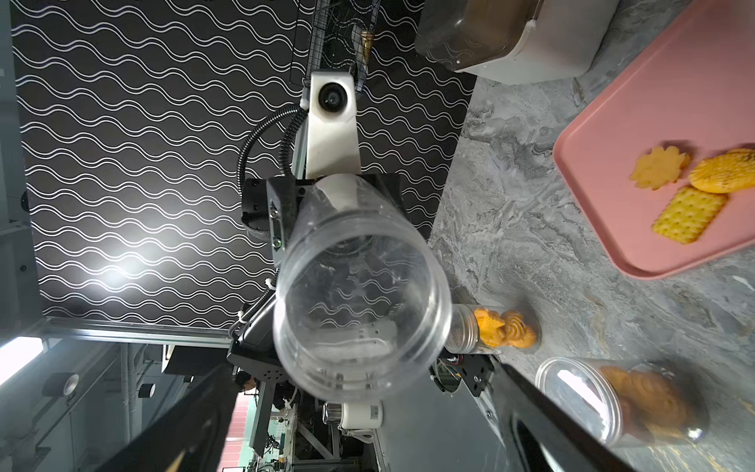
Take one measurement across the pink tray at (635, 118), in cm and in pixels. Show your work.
Physical span ≈ 24.8 cm
Edges: (654, 41), (654, 278)
Span in pixels = 278 − 41 = 237 px
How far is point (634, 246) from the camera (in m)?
0.294
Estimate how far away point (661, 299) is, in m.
0.269
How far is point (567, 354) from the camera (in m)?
0.346
